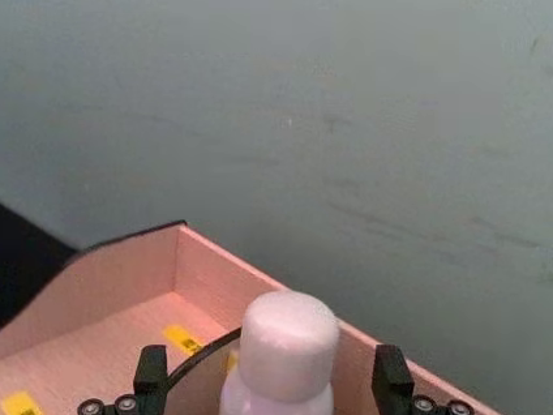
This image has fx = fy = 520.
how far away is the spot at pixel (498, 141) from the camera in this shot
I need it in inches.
11.8 in
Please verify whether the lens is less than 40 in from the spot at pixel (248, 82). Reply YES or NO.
YES
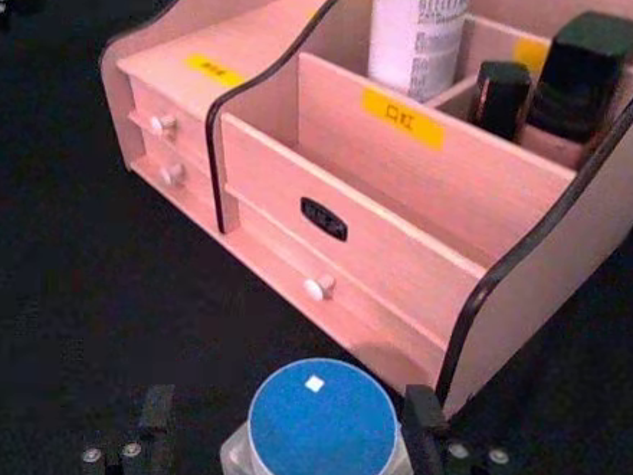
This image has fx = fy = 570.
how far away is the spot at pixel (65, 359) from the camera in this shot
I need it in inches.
11.4 in
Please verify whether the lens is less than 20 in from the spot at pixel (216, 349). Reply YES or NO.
YES
